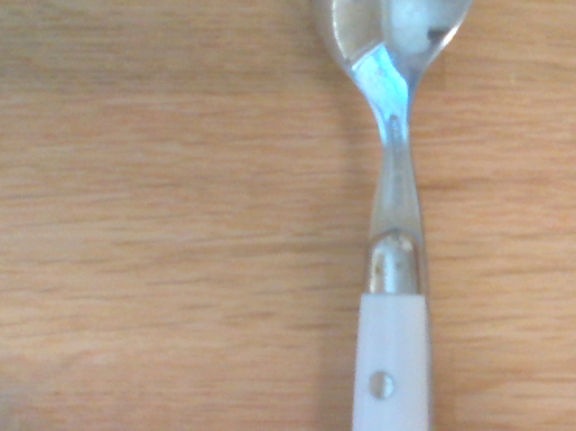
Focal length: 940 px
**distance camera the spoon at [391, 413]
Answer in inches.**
Around 6 inches

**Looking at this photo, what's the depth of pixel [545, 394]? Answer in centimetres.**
Around 18 centimetres

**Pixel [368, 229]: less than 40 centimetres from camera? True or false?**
True

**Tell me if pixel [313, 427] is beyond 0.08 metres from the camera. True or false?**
True

